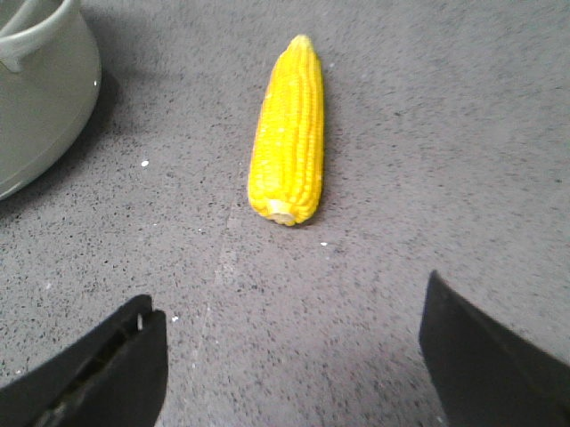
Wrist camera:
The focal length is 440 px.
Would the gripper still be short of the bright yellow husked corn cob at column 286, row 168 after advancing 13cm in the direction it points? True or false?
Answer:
true
